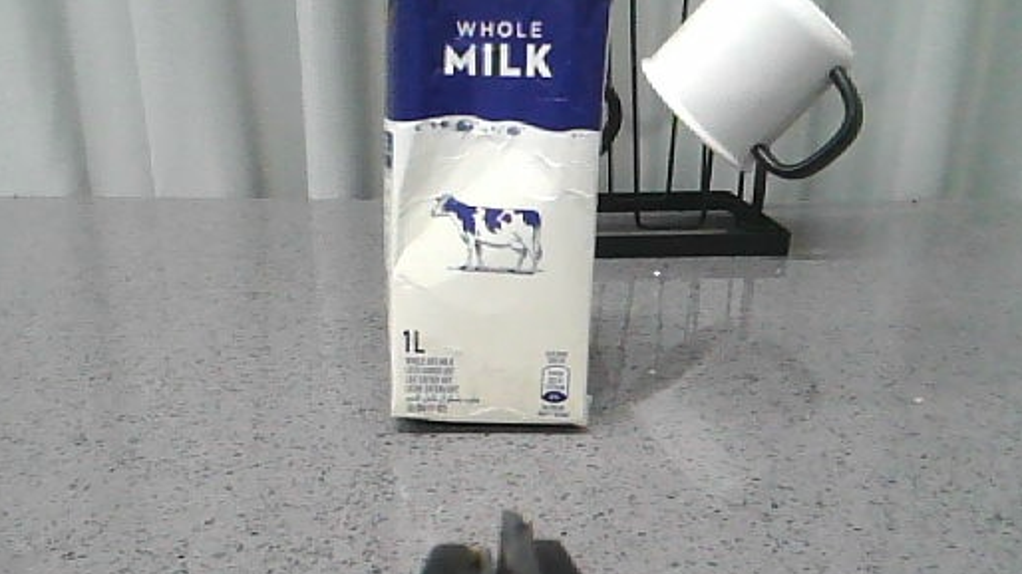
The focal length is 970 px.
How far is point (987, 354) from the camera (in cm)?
44.1
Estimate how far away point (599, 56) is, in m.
0.317
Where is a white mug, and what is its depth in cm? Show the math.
Position in the image: (744, 66)
Edges: (697, 10), (839, 152)
Apparent size = sqrt((839 - 697)^2 + (152 - 10)^2) = 201 px
Real size ≈ 11.1 cm
Depth = focal length * real size / apparent size = 970 * 11.1 / 201 = 53.6 cm
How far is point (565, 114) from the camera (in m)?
0.322
